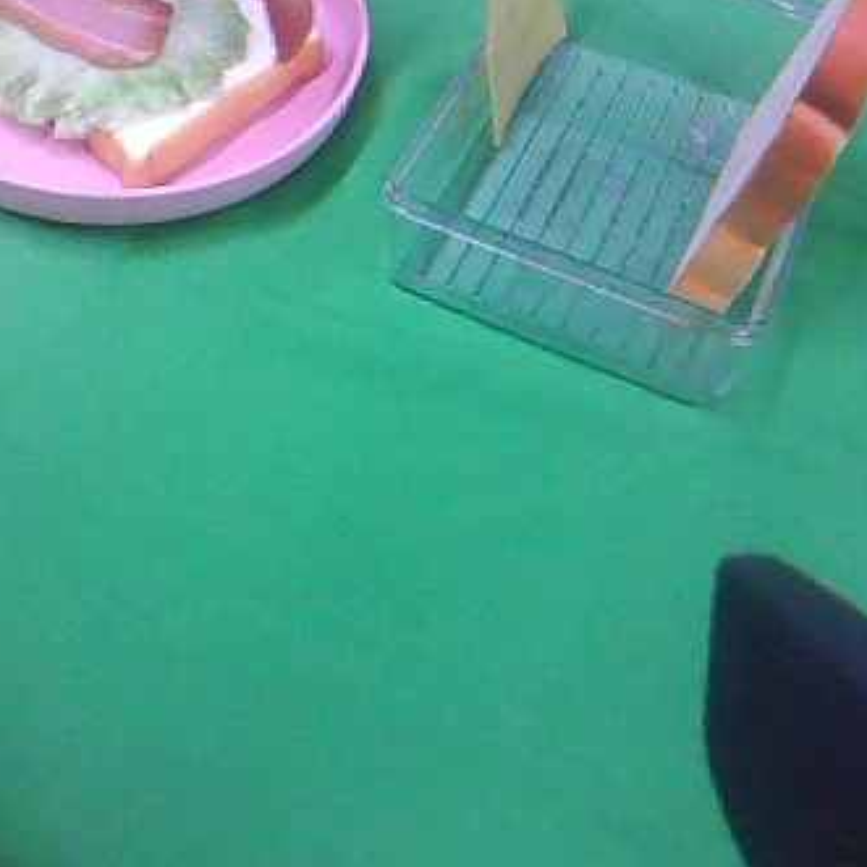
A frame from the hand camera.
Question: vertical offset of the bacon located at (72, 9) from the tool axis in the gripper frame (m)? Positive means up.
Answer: 0.003

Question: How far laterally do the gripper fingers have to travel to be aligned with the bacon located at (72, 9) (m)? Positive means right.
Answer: -0.077

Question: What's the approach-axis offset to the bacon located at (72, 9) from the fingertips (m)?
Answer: 0.423

